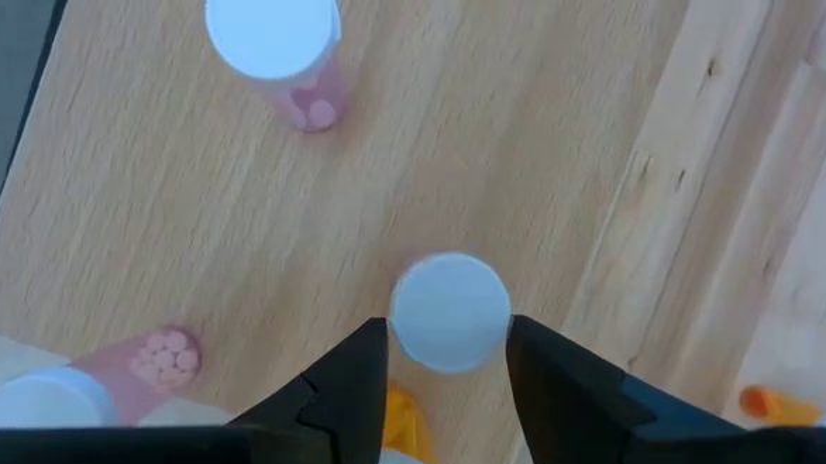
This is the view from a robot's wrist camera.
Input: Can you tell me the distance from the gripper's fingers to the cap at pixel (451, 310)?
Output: 12 mm
